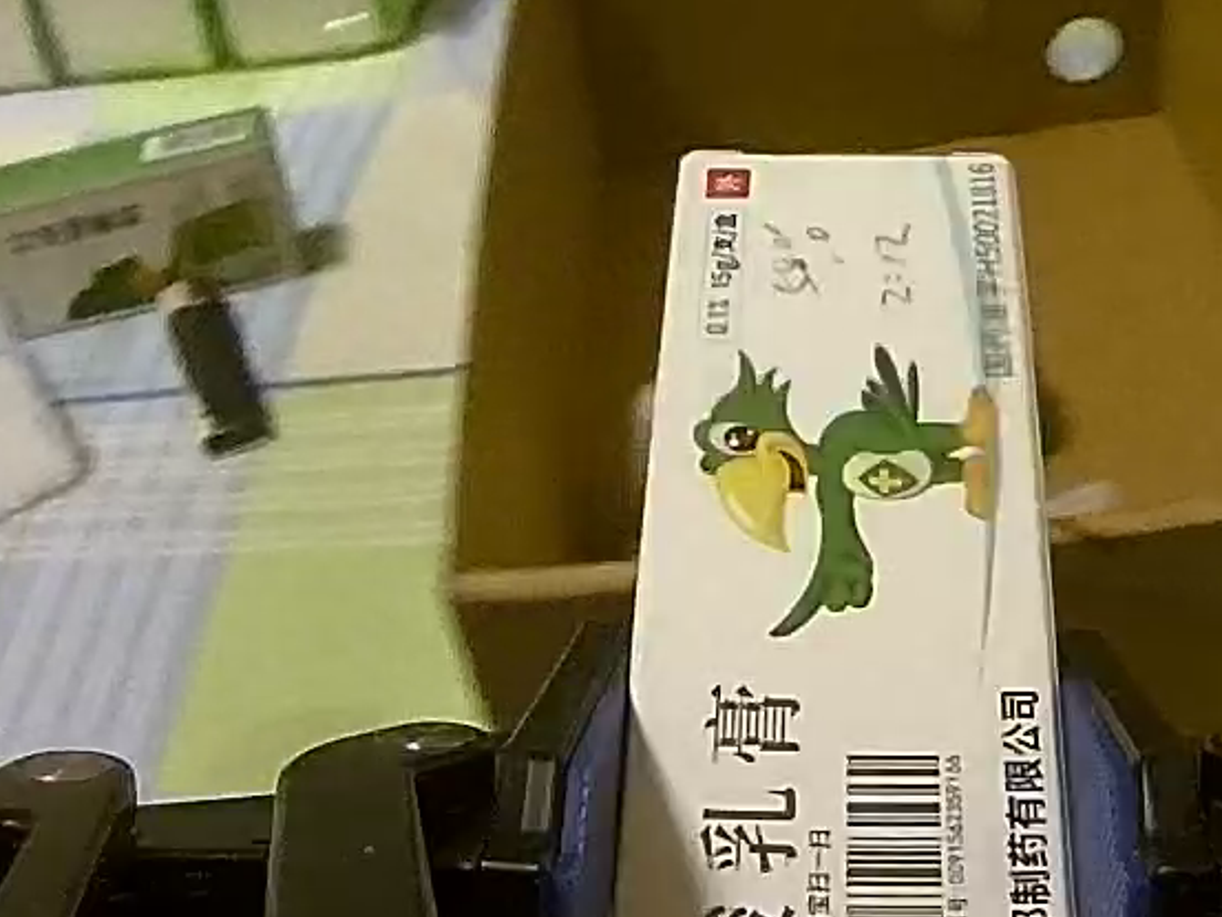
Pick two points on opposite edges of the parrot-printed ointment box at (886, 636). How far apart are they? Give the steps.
Actual size: about 3.5 cm
Opposite edges: (632, 635), (1051, 638)
Size in the image = sqrt((1051 - 632)^2 + (638 - 635)^2) = 419 px
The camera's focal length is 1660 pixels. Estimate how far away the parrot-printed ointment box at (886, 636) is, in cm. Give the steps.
Distance = focal length * actual size / size in the image = 1660 * 3.5 / 419 = 13.9 cm
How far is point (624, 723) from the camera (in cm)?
12.6
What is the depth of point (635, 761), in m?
0.13
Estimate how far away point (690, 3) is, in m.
0.57
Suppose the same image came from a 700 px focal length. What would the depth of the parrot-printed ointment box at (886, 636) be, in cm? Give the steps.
Distance = focal length * actual size / size in the image = 700 * 3.5 / 419 = 5.8 cm
